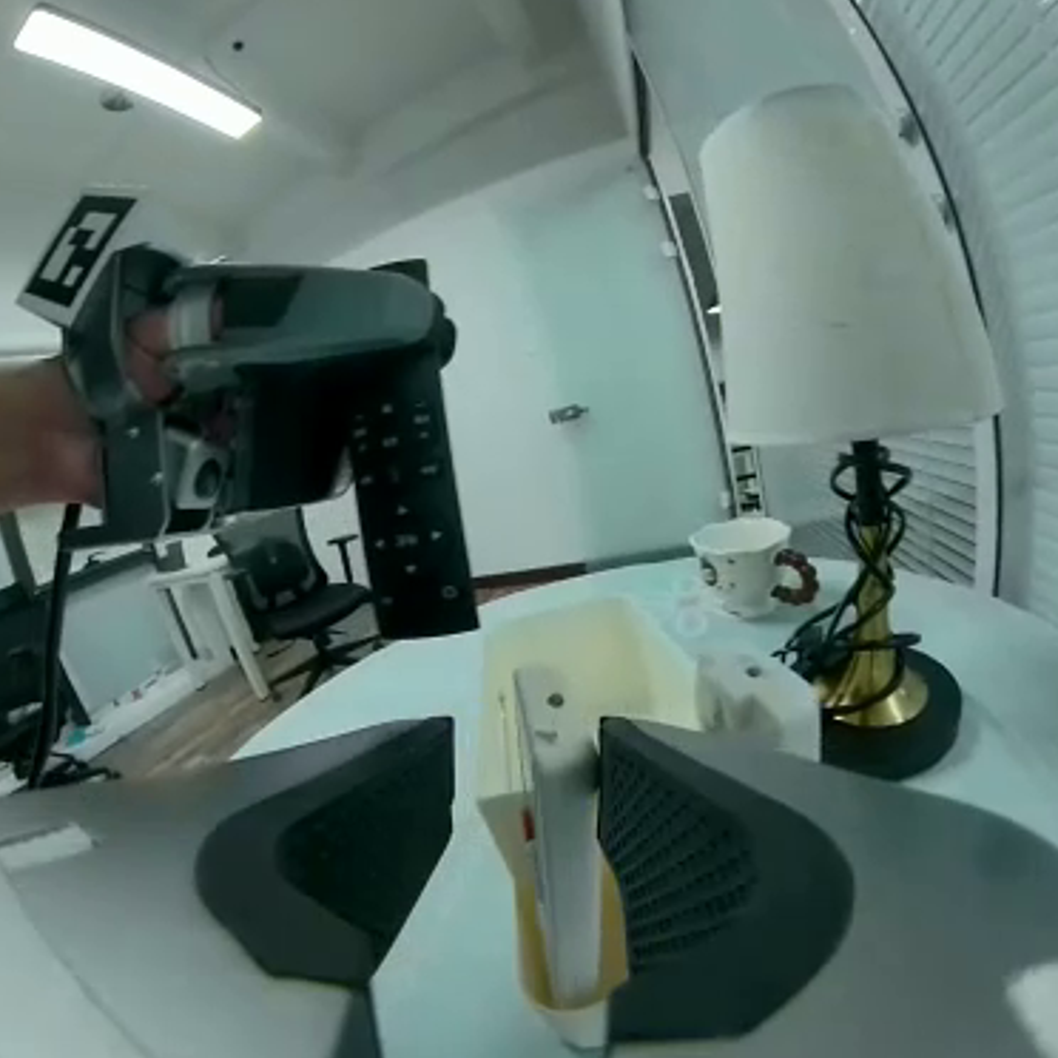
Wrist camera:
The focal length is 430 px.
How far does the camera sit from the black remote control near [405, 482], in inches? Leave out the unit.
6.3
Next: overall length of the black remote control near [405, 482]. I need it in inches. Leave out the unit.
4.0
